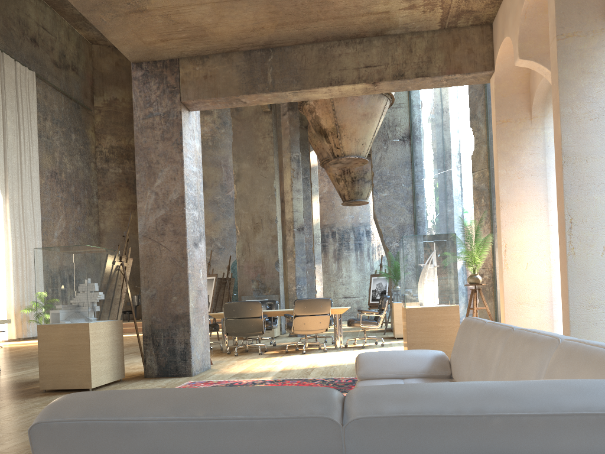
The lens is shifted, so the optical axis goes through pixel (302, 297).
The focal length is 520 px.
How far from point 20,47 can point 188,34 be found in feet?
46.8

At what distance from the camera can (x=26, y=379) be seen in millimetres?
6639

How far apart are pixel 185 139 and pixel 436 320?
372 cm

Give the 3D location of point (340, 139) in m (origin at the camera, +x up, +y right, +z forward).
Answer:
(3.13, 0.75, 10.32)

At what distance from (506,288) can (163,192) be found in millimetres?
4178

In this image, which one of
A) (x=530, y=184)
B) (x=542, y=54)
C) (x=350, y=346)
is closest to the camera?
(x=542, y=54)

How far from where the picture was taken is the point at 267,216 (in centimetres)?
1322

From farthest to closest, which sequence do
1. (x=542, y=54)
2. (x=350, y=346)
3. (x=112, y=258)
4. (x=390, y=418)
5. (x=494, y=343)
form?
(x=112, y=258), (x=350, y=346), (x=542, y=54), (x=494, y=343), (x=390, y=418)

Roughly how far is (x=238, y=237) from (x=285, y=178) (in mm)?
2012

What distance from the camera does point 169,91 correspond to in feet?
20.7

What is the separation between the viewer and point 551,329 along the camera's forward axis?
5.77 m

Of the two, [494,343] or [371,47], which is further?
[371,47]

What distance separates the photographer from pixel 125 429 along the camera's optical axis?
0.83 m

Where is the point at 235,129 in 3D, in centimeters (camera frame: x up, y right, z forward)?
(430, -172, 1333)

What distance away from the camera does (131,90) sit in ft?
71.7

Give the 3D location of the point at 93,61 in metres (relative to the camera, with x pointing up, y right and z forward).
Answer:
(9.54, -8.47, 20.99)

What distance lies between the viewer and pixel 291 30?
575 cm

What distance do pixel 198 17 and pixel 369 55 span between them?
1946 mm

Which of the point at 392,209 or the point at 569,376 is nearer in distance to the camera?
the point at 569,376

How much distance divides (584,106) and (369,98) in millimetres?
6647

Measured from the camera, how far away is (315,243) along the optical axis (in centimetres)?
1692

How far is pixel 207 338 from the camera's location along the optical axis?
6.87 meters
